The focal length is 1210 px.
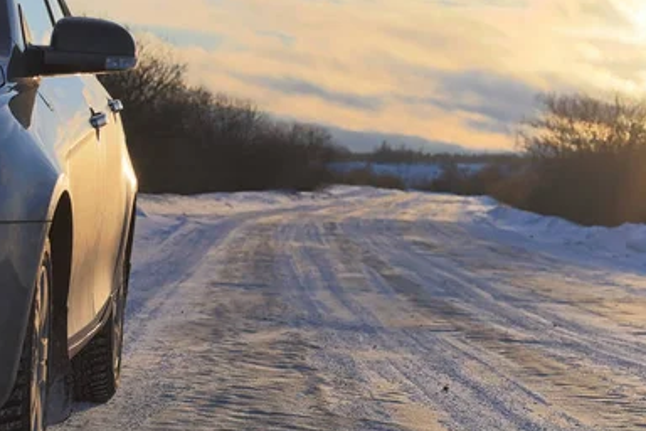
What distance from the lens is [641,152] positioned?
125ft

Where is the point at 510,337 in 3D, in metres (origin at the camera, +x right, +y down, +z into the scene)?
(1.32, 0.86, 8.66)

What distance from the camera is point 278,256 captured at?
16.2 meters

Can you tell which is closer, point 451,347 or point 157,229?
point 451,347

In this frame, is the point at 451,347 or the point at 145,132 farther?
the point at 145,132

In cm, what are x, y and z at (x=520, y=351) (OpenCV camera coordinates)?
(128, 87, 792)

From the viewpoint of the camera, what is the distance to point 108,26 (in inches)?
155

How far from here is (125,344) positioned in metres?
7.39

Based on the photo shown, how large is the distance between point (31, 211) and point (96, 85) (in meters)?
2.28

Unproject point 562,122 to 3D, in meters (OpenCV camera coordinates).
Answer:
(8.77, -3.42, 44.71)

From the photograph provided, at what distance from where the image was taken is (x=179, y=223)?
80.9 ft

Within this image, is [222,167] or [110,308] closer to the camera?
[110,308]

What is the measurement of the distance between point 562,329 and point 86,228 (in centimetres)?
596

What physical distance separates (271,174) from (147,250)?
156ft

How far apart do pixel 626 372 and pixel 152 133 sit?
3643 centimetres

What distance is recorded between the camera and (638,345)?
28.0 feet

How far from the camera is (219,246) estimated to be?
17.8 m

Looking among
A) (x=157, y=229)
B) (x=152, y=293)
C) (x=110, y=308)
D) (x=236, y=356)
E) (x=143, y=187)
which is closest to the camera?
(x=110, y=308)

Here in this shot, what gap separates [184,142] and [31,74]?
41.3 metres

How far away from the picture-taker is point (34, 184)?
319 centimetres

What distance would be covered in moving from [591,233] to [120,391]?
2353 centimetres

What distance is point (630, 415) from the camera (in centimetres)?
571

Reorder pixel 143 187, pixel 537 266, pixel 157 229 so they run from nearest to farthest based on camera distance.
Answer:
pixel 537 266, pixel 157 229, pixel 143 187
